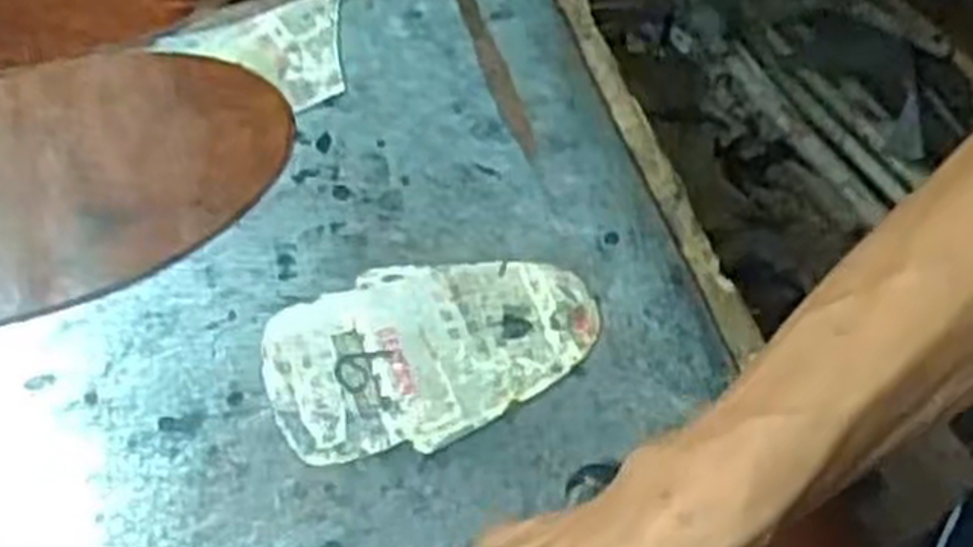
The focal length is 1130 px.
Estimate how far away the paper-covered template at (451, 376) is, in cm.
52.5
